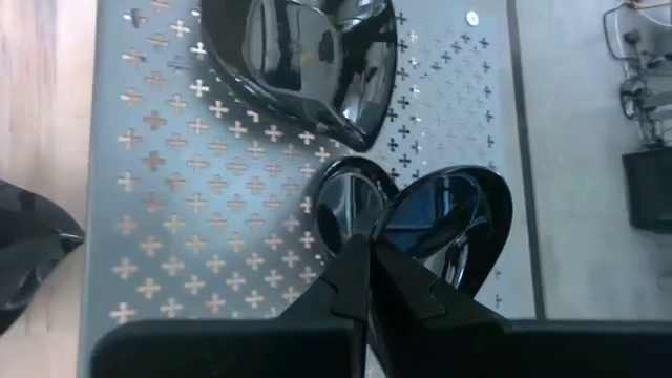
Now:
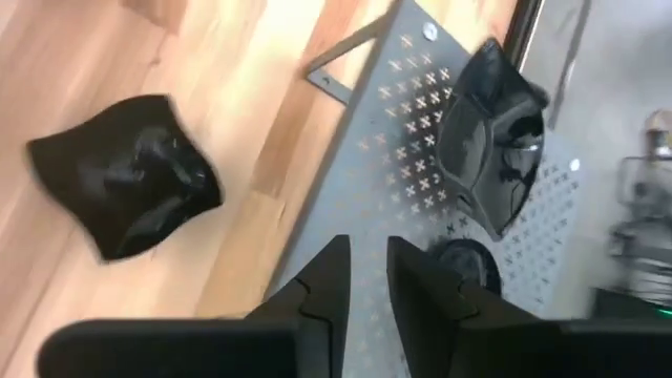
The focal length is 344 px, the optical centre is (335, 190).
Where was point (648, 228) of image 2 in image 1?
[652, 75]
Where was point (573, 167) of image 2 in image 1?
[472, 21]
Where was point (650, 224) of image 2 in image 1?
[653, 70]
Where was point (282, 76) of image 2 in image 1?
hidden
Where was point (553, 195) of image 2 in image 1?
[459, 63]
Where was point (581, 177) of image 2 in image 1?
[488, 32]
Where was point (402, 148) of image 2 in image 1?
[198, 80]
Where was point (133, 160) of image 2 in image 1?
out of view
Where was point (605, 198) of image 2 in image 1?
[598, 64]
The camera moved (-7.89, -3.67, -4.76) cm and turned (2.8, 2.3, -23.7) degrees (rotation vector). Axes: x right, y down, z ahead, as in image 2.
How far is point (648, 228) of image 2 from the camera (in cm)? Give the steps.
In image 1: (652, 75)
Lens distortion: small
Without the rotation = (652, 75) rotated by (-2.8, -2.3, 23.7) degrees = (641, 224)
Disparity in x = 641 - 648 = -7 px, too small to triangulate
Depth by eye ≈ 273.1 cm
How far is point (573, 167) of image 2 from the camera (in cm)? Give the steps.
In image 1: (472, 21)
Lens distortion: small
Without the rotation = (472, 21) rotated by (-2.8, -2.3, 23.7) degrees = (505, 107)
Disparity in x = 505 - 573 = -68 px
Pixels from centre = 505 - 335 = 170 px
Depth = (focal length * move right - pixels from centre * move ahead) / disparity = (344 * (-7.89) - 170 * (-4.76)) / (-68) = (-2714.16 - (-809.2)) / (-68) = -1904.96 / (-68) = 28.0 cm
